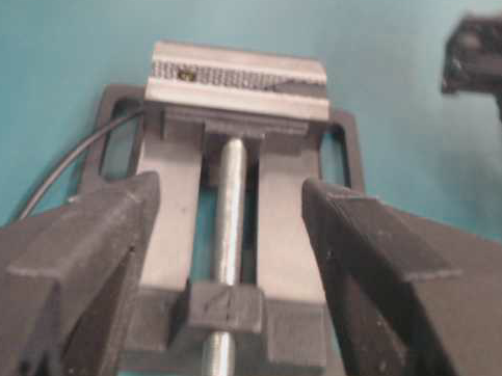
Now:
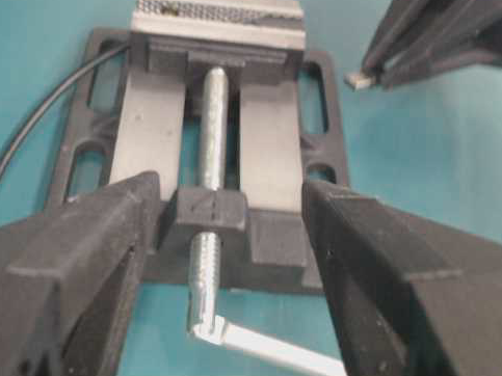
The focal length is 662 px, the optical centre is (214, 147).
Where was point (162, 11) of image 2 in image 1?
[179, 75]
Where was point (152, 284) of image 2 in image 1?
[161, 375]
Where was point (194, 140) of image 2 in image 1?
[210, 212]
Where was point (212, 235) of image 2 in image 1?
[226, 335]
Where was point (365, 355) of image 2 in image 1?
on the gripper
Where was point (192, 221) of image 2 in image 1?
[206, 322]
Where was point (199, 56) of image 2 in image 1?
[216, 127]
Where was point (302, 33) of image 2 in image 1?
[326, 102]
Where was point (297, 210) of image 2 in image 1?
[316, 300]
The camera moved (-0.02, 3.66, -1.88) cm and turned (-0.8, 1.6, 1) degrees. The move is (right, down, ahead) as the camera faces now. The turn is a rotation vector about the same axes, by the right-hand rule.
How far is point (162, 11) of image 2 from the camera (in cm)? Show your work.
Same point in image 1: (179, 75)
Lens distortion: small
With the camera's turn undone = (179, 75) rotated by (0.8, -1.6, -1) degrees = (159, 66)
Disparity in y = 66 − 11 = 55 px
Pixels from centre = 66 − 147 = -81 px
Depth = (focal length × move down − pixels from centre × move ahead) / disparity = (662 × 3.66 − (-81) × (-1.88)) / 55 = (2422.92 − 152.28) / 55 = 2270.64 / 55 = 41.3 cm
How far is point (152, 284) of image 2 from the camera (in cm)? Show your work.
Same point in image 1: (161, 375)
Lens distortion: small
With the camera's turn undone = (161, 375) rotated by (0.8, -1.6, -1) degrees = (147, 366)
Disparity in y = 366 − 284 = 82 px
Pixels from centre = 366 − 147 = 219 px
Depth = (focal length × move down − pixels from centre × move ahead) / disparity = (662 × 3.66 − 219 × (-1.88)) / 82 = (2422.92 − (-411.72)) / 82 = 2834.64 / 82 = 34.6 cm
